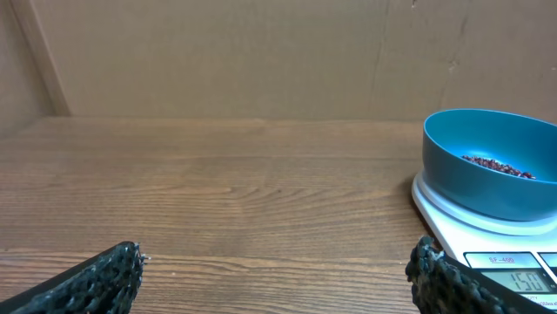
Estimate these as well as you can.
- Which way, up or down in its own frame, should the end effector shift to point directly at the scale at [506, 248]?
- down
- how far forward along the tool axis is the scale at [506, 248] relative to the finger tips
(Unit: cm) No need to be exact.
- 14 cm
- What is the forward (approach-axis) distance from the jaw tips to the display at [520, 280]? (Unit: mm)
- 109 mm
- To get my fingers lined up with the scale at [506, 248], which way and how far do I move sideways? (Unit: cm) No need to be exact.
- 23 cm right
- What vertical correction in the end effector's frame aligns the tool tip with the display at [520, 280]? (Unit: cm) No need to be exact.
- 14 cm down
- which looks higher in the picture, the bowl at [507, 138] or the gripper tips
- the bowl at [507, 138]
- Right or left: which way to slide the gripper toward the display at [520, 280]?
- right
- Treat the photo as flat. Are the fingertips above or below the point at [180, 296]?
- above
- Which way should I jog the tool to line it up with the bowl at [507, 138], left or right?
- right
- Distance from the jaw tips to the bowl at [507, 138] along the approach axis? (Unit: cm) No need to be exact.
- 27 cm
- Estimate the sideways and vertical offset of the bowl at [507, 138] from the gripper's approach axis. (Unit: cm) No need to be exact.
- 30 cm right / 7 cm down
